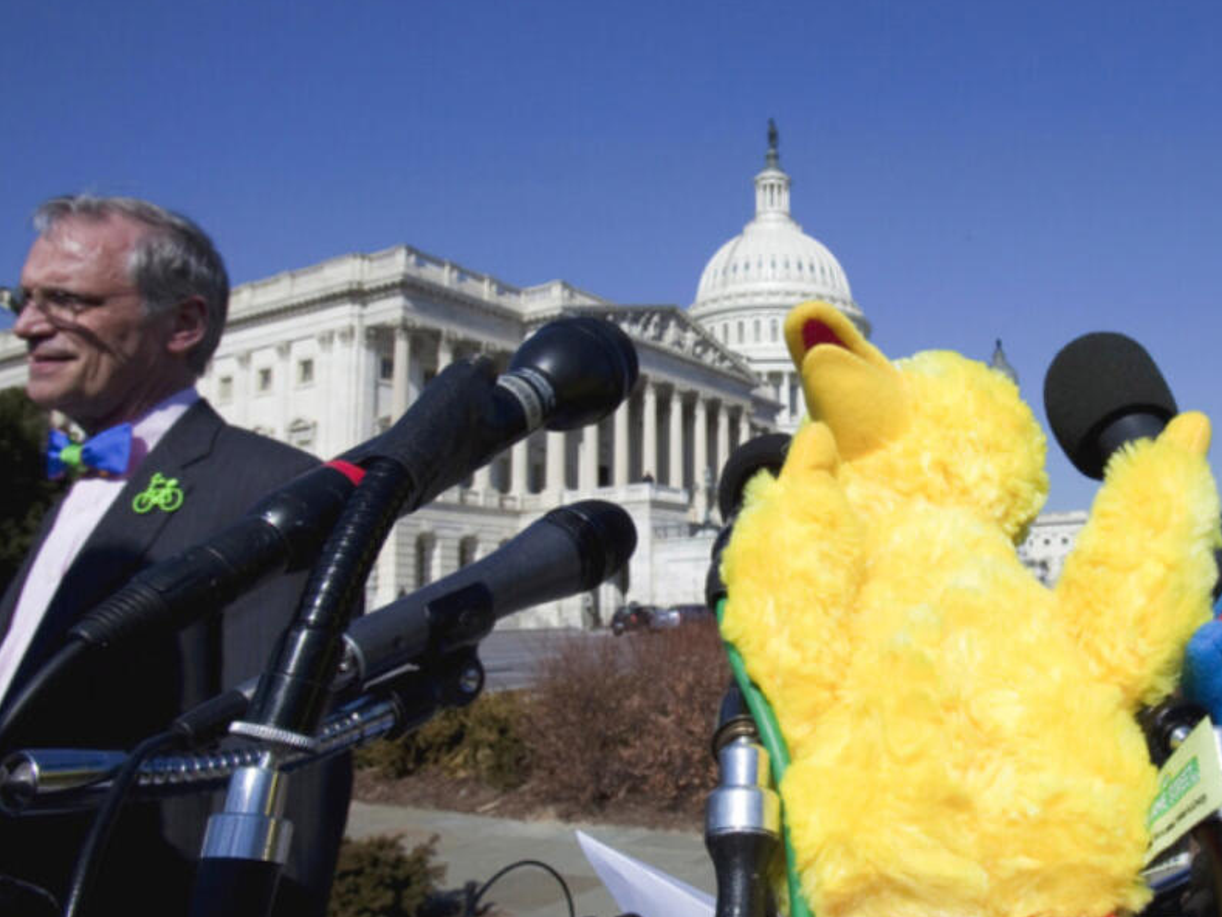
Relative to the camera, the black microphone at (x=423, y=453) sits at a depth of 49.1 cm.
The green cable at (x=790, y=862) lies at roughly 53.6 cm from the camera.
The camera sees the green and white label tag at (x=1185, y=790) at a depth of 52.9 cm.
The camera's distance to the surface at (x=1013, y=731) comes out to 53.7 cm.
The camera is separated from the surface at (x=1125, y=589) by 56.8 cm.
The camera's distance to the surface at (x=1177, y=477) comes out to 57.6 cm.
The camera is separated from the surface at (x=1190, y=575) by 56.8 cm.
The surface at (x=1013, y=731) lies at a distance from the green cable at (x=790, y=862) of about 11.2 cm.
